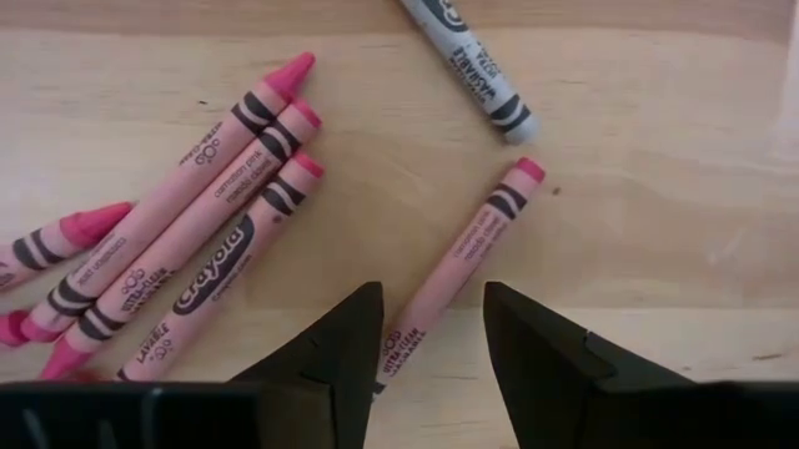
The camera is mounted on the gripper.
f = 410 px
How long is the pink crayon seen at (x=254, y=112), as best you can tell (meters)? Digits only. 0.090
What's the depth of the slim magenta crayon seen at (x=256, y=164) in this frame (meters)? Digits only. 0.091
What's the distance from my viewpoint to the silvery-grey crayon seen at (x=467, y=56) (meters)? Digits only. 0.096
